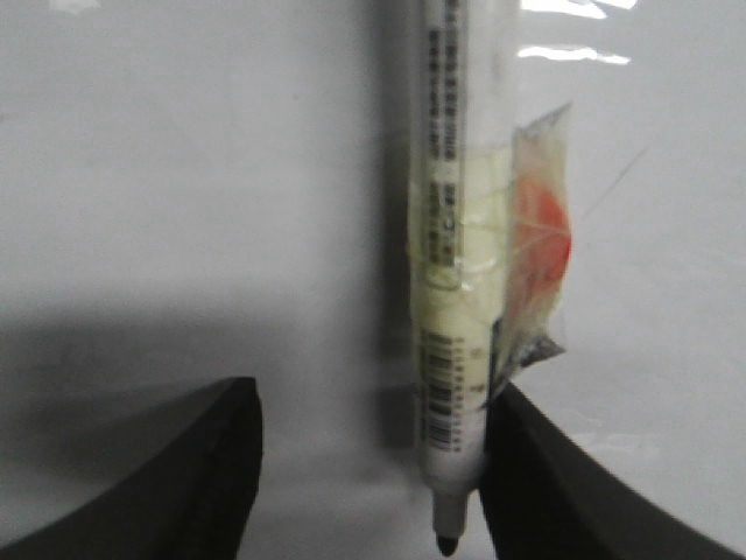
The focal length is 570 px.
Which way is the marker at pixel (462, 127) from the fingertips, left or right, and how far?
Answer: Right: 12 millimeters
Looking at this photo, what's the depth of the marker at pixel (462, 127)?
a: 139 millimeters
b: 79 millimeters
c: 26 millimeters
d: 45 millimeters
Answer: b: 79 millimeters
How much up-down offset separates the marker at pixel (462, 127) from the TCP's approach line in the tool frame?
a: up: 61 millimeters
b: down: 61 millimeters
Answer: a: up: 61 millimeters
